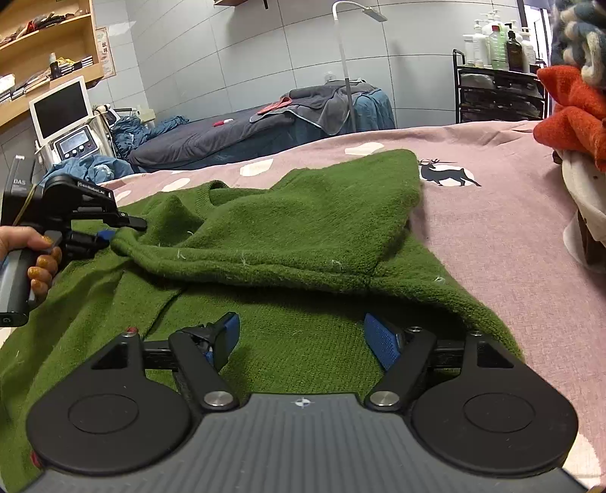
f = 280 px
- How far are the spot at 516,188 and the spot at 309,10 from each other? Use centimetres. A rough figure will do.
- I get 156 centimeters.
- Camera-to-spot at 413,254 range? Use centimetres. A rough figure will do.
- I'd estimate 16 centimeters.
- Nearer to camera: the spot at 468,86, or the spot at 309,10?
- The nearer one is the spot at 468,86.
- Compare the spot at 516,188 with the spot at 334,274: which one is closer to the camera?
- The spot at 334,274 is the nearer one.
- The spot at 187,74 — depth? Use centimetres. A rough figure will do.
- I'd estimate 179 centimeters.
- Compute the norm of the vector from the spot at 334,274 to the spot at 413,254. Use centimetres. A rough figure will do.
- roughly 5 centimeters
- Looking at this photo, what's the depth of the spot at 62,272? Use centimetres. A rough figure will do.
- That's 30 centimeters.
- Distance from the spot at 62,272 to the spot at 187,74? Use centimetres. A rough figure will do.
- They're about 211 centimeters apart.
